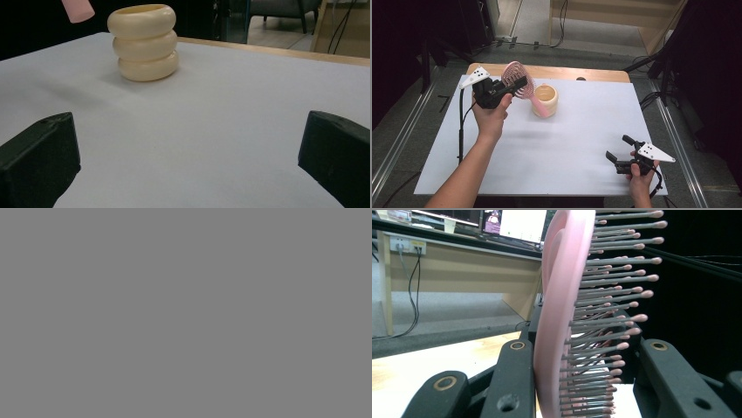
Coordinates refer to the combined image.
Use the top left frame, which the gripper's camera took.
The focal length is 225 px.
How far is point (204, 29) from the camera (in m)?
1.539
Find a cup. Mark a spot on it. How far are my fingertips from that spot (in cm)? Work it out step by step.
Where the fingertips would meet: pixel (190, 136), depth ≈ 11.2 cm
Cup: pixel (145, 43), depth ≈ 31.9 cm
Ahead = object depth - fingertip depth = 31.9 - 11.2 = 20.7 cm
Right of the fingertips ≈ -4.7 cm
Down from the fingertips ≈ -12.0 cm
Distance = √(ahead² + right² + down²) = √(20.7² + (-4.7)² + (-12.0)²) = 24.4 cm
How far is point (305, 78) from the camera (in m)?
0.313
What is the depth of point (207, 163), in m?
0.198
